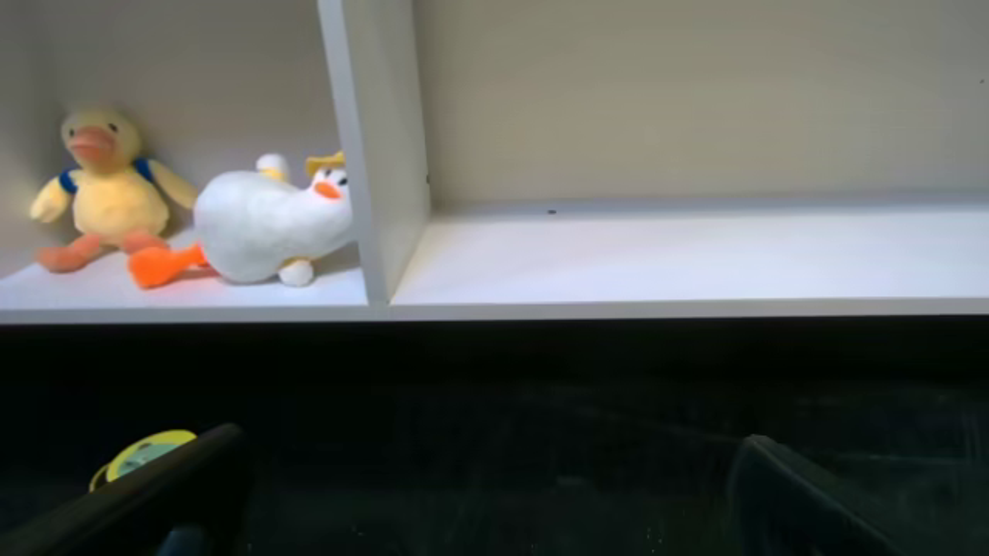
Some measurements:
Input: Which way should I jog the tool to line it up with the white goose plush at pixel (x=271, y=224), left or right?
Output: left
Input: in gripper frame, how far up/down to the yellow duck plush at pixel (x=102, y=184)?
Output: down by 4.6 centimetres
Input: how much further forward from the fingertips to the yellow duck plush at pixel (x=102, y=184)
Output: 30.7 centimetres
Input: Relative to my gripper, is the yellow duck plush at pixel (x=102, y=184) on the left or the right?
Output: left
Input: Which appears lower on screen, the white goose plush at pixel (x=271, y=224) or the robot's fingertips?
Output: the robot's fingertips
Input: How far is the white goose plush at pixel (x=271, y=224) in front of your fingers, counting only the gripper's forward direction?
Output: 22.4 centimetres
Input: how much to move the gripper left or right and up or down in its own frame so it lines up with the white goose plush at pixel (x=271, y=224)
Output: left by 14.4 centimetres, down by 4.6 centimetres
